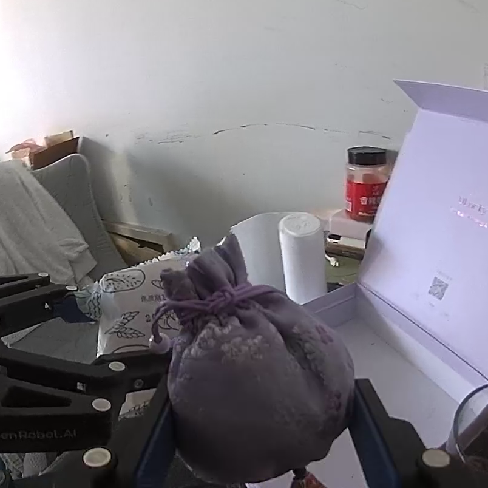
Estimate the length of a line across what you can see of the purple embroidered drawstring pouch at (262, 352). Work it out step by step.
True size ≈ 5.2 cm
Opposite edges: (168, 374), (338, 336)
Size in the image = sqrt((338 - 168)^2 + (374 - 336)^2) = 174 px
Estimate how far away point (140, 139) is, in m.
0.886
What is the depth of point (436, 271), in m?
0.356
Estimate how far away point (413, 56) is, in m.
0.431
